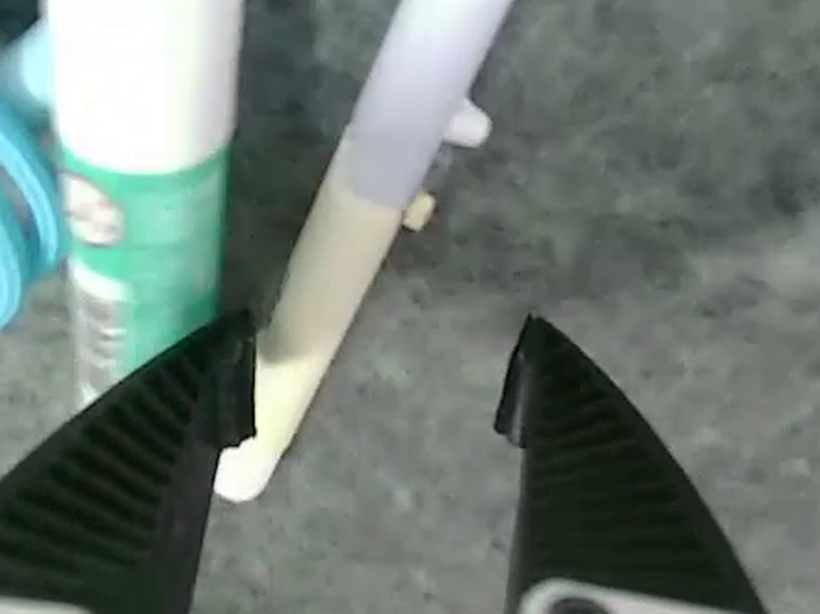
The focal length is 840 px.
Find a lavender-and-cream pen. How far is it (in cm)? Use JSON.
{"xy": [434, 64], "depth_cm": 10.4}
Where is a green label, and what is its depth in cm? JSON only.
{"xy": [160, 244], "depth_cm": 9.9}
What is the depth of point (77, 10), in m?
0.081
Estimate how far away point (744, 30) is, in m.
0.106
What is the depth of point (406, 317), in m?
0.131
